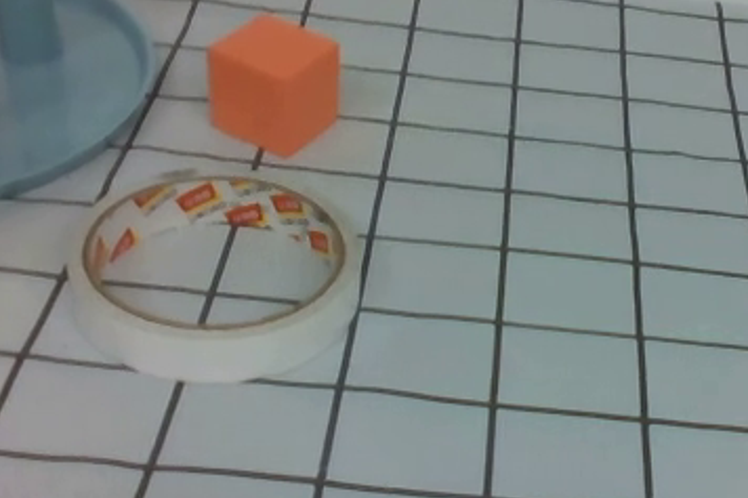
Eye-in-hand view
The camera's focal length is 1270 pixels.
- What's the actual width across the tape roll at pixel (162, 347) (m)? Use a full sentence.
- The real-world width of the tape roll at pixel (162, 347) is close to 0.079 meters.
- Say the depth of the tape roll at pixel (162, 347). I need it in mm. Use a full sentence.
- The tape roll at pixel (162, 347) is at a depth of 342 millimeters.
